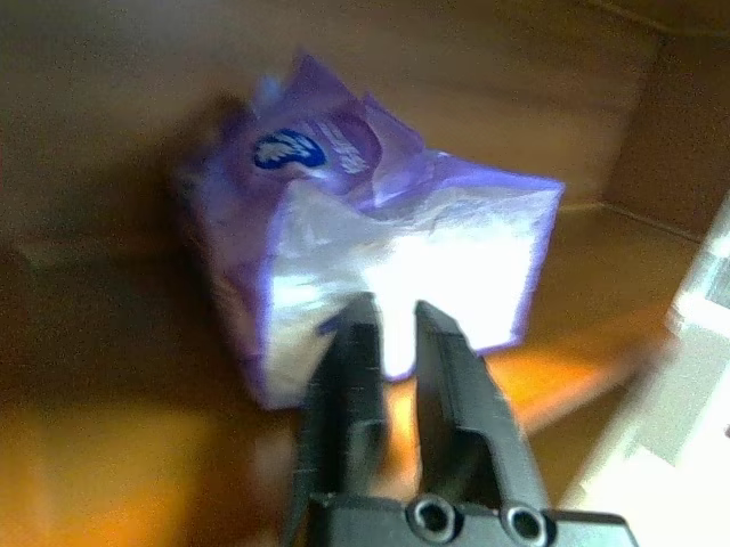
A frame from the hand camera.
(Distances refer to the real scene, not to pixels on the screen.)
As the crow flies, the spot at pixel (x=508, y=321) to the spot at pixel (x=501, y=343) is 0.8 centimeters.
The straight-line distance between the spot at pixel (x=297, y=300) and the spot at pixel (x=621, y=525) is 7.7 centimeters.
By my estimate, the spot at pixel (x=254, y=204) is 12.3 centimeters from the camera.
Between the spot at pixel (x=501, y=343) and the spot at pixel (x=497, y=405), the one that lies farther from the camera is the spot at pixel (x=501, y=343).
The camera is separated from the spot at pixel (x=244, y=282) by 10.9 centimeters.
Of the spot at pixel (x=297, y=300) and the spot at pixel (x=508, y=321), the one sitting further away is the spot at pixel (x=508, y=321).
